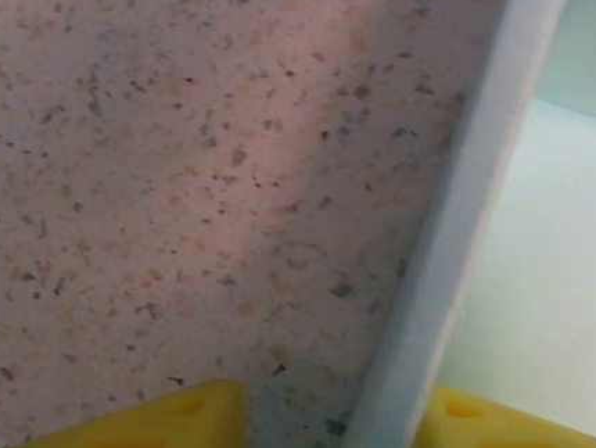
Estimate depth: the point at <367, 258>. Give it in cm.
10.7cm

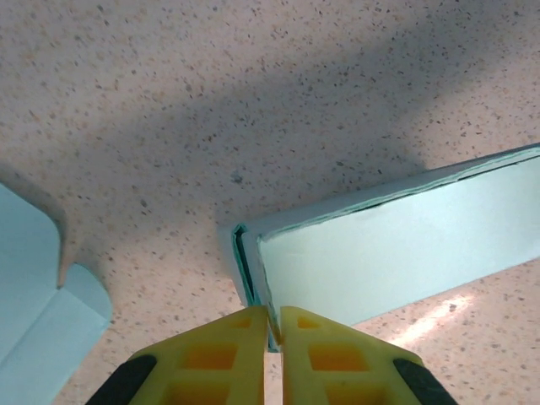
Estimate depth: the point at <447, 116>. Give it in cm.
24.1cm

